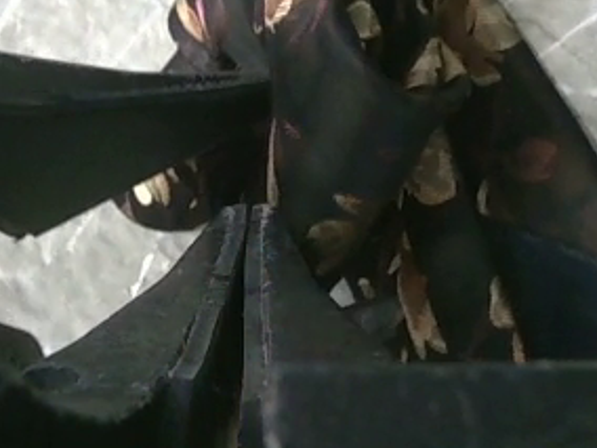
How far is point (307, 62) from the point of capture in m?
0.159

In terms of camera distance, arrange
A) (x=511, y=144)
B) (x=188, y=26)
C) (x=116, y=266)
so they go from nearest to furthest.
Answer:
(x=511, y=144)
(x=188, y=26)
(x=116, y=266)

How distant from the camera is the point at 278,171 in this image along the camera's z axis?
17.3 centimetres

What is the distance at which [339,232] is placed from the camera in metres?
0.173

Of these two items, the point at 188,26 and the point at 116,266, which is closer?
the point at 188,26

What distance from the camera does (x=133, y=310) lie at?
9.7 cm

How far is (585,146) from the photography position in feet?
0.570

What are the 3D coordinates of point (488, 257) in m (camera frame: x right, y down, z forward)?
(0.042, 0.007, 0.187)

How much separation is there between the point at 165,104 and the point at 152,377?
0.112 metres

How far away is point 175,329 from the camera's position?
0.091 meters

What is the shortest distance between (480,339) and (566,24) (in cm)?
7.1

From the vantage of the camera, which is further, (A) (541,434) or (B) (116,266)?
(B) (116,266)

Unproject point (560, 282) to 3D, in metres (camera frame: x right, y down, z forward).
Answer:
(0.055, 0.012, 0.178)

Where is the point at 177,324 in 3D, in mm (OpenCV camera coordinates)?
(-13, 11, 92)

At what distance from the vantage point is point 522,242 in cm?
18.3

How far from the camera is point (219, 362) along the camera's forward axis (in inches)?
3.23

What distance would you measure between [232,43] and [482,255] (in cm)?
7.7

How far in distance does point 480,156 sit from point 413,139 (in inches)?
1.37

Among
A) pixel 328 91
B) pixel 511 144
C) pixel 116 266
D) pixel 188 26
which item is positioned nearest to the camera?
pixel 328 91

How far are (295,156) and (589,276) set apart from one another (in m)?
0.065

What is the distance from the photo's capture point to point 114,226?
31.1cm

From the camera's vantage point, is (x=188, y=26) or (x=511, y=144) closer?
(x=511, y=144)
